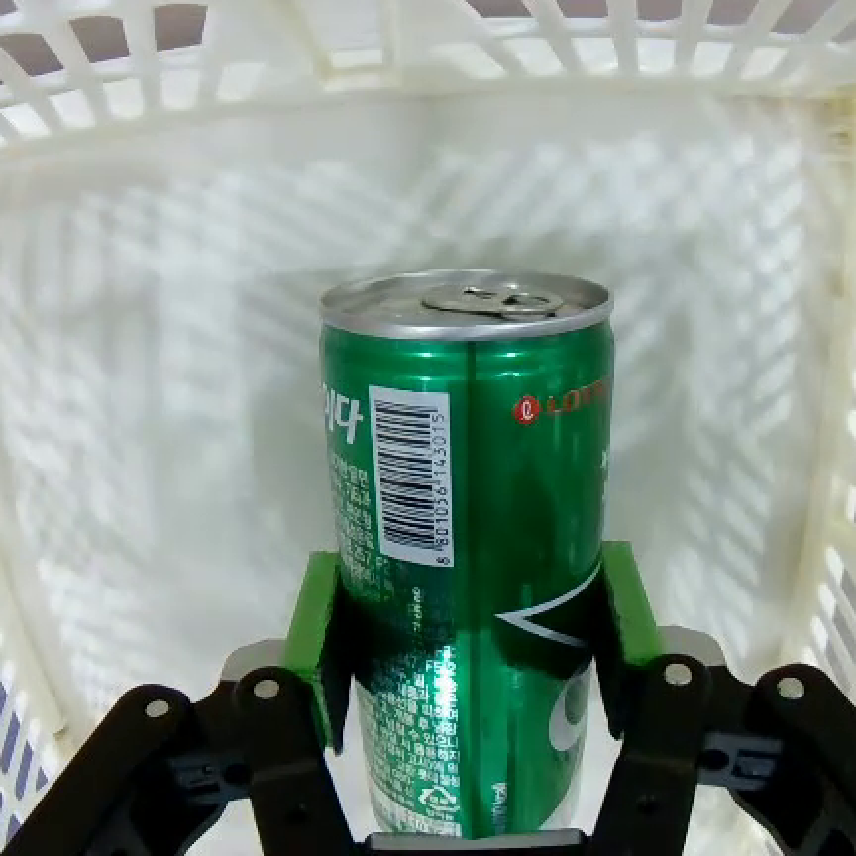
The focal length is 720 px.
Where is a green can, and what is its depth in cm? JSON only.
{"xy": [470, 500], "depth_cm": 11.1}
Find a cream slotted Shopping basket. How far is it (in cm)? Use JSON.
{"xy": [100, 361], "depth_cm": 16.1}
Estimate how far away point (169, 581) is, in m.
0.18
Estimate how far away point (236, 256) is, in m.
0.16
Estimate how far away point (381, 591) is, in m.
0.12
